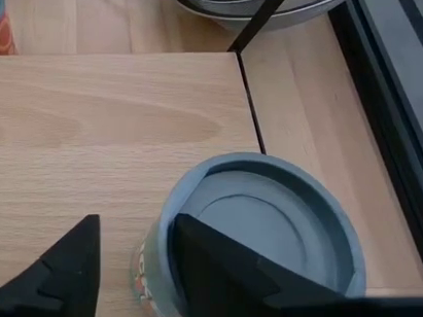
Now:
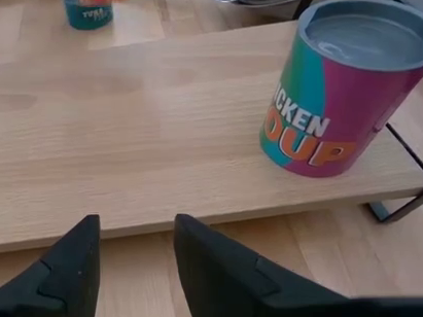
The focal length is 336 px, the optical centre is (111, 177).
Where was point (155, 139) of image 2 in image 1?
out of view
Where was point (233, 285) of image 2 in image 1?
on the gripper
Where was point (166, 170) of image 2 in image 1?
out of view
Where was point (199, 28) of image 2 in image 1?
[123, 18]
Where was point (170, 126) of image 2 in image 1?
[20, 221]
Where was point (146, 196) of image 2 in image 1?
out of view
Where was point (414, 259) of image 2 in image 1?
out of view
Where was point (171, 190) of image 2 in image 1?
out of view
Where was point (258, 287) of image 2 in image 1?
on the gripper
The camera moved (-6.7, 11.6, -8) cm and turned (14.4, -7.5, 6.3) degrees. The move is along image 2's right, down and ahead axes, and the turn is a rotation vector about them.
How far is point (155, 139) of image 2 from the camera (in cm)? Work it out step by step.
Same point in image 1: out of view, so can't triangulate
Estimated depth ≈ 25.5 cm
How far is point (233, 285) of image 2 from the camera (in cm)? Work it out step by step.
Same point in image 1: it moves with the camera, so can't triangulate
Estimated depth ≈ 6.9 cm
